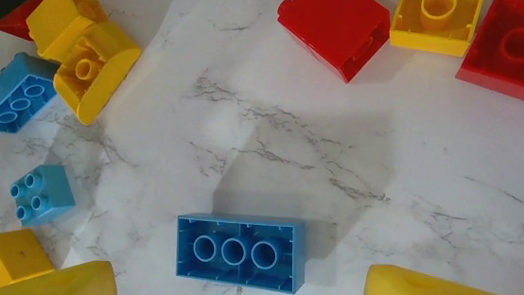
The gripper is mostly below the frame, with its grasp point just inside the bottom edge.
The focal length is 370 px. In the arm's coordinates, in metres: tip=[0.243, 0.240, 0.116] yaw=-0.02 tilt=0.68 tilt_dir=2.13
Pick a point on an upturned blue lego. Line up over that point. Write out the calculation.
Upturned blue lego: pixel (241, 252)
Spot straight below the gripper: (325, 235)
Gap right in the picture ~ -0.039 m
Gap up in the picture ~ -0.010 m
Picture right, in the arm's axes = (cos(yaw), sin(yaw)) = (cos(-0.02), sin(-0.02)) = (1.000, -0.020)
Picture up, in the arm's axes = (-sin(yaw), cos(yaw)) = (0.020, 1.000)
Move = gap right * picture right + gap up * picture up = -0.039 * (1.000, -0.020) + (-0.010) * (0.020, 1.000) = (-0.039, -0.009) m
Goal = tip + move = (0.243, 0.240) + (-0.039, -0.009) = (0.204, 0.231) m
Length of the move = sqrt((-0.039)**2 + (-0.009)**2) = 0.040 m
Lined up before moving (within 0.02 m)? 0.040 >= 0.02, so no
